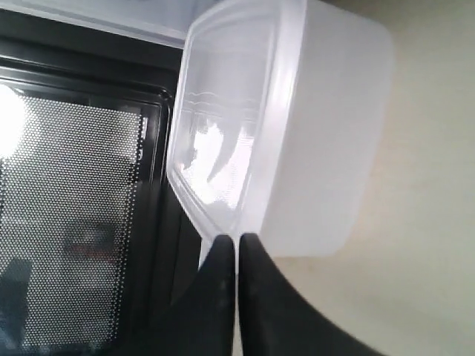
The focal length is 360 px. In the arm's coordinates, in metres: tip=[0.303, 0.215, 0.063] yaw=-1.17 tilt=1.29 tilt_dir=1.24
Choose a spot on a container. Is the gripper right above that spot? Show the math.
Container: at (296, 125)
Where the gripper would land: (414, 268)
Gap right in the image ≈ -0.002 m
Gap up in the image ≈ 0.055 m
Image right, in the arm's axes = (cos(yaw), sin(yaw)) = (cos(-1.17), sin(-1.17)) = (0.390, -0.921)
Image up, in the arm's axes = (-sin(yaw), cos(yaw)) = (0.921, 0.390)
Move = gap right × image right + gap up × image up = -0.002 × (0.390, -0.921) + 0.055 × (0.921, 0.390) = (0.050, 0.023) m
Goal = tip + move = (0.303, 0.215) + (0.050, 0.023) = (0.353, 0.238) m
Length of the move = √(0.050² + 0.023²) = 0.055 m
Lined up (within 0.02 m)? 0.055 ≥ 0.02, so no
